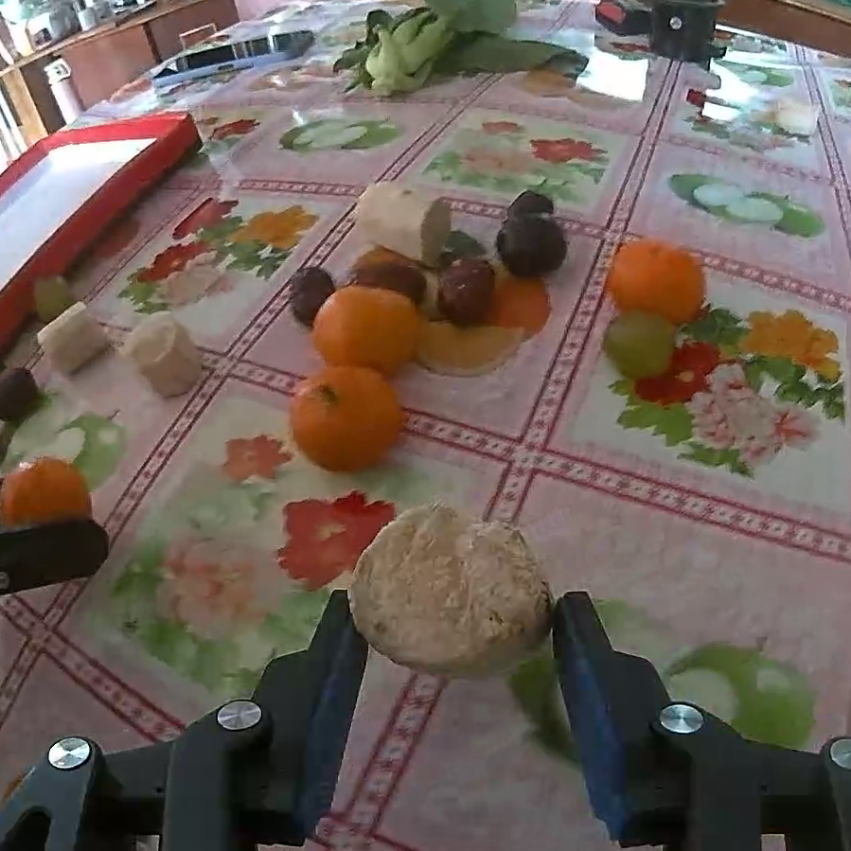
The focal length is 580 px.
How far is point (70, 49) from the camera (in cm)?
110.5
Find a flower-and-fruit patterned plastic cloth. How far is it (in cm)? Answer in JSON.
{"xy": [849, 520], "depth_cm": 15.5}
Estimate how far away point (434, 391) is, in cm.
19.9
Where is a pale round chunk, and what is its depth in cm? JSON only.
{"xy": [450, 593], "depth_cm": 10.7}
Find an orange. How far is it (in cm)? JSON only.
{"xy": [655, 276], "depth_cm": 18.7}
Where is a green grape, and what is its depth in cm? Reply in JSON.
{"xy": [639, 340], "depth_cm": 18.3}
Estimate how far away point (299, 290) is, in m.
0.22
